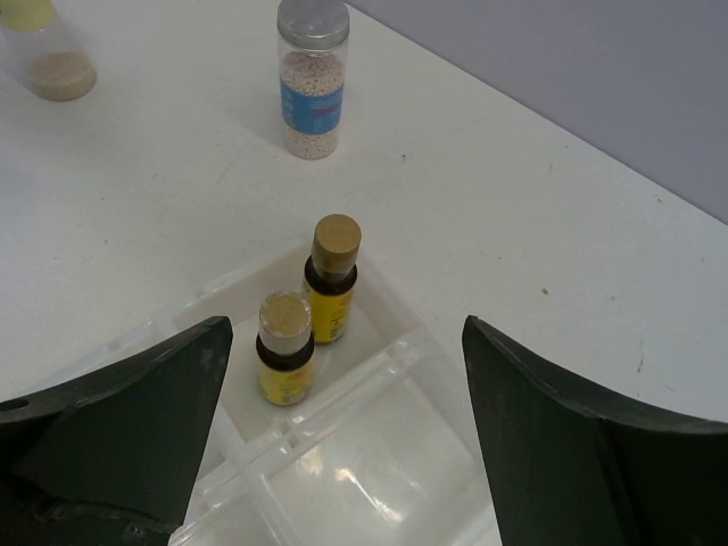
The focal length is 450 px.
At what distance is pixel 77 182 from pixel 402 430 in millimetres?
385

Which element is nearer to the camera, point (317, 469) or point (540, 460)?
point (540, 460)

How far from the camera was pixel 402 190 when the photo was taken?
1.556 ft

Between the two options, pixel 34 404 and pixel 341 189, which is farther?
pixel 341 189

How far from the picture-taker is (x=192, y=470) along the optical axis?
0.393 feet

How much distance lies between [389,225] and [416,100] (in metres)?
0.181

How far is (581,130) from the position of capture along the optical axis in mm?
536

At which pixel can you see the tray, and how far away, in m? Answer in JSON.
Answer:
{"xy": [370, 461], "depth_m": 0.358}

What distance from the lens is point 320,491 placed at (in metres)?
0.343

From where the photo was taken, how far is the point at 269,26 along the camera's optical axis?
55.2cm

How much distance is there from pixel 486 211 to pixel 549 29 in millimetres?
207

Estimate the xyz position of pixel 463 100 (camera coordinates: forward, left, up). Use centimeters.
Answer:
(54.1, -12.1, 21.8)

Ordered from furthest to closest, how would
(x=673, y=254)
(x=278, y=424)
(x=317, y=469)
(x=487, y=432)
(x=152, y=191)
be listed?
(x=673, y=254) > (x=152, y=191) > (x=317, y=469) > (x=278, y=424) > (x=487, y=432)

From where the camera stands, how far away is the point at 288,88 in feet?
1.316

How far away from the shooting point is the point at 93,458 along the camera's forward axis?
0.247 ft

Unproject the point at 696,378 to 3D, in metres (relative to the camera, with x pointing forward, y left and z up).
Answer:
(0.428, -0.323, -0.096)

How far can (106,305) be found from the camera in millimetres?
384

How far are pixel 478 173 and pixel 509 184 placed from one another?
0.037 metres
